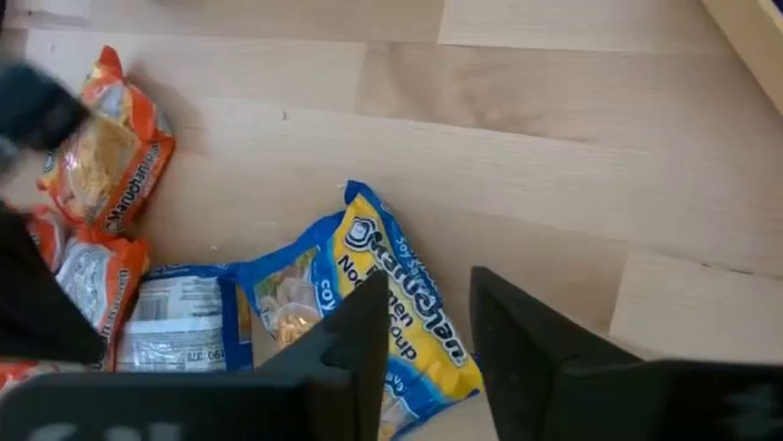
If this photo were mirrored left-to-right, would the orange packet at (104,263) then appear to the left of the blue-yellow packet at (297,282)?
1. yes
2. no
2. no
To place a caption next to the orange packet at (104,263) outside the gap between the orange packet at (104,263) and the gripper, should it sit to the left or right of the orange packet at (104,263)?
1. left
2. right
1. left
